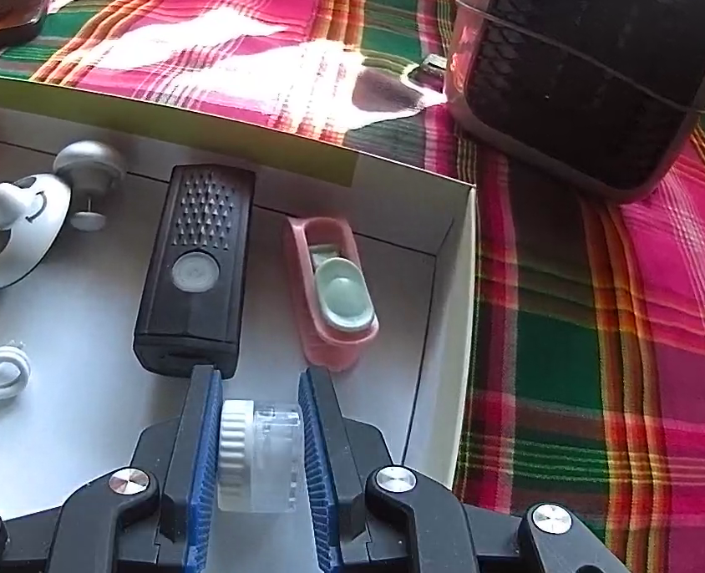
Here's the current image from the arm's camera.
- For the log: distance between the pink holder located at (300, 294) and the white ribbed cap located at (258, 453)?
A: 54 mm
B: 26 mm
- A: 54 mm
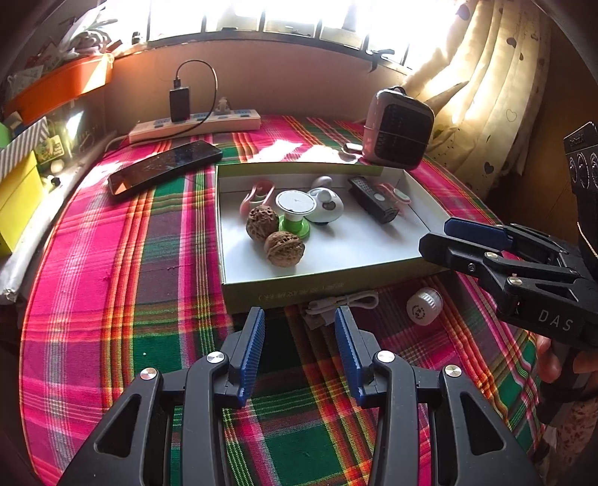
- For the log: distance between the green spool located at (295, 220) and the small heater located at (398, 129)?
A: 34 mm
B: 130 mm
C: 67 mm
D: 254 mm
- D: 254 mm
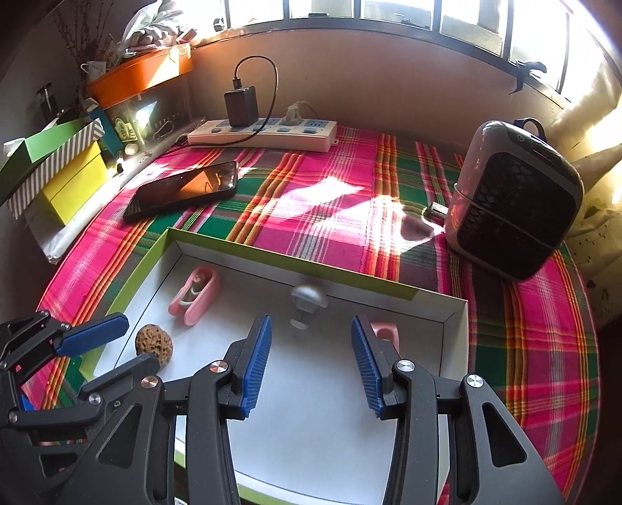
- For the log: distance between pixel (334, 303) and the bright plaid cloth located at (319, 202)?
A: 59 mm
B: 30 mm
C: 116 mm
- C: 116 mm
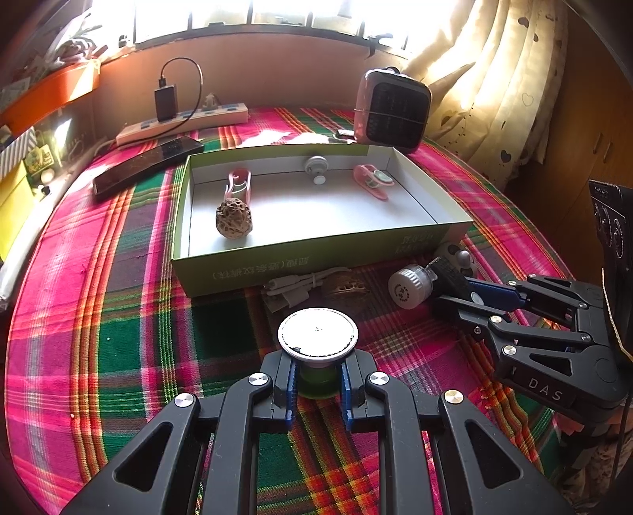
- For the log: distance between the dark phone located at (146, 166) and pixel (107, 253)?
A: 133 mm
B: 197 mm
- A: 133 mm
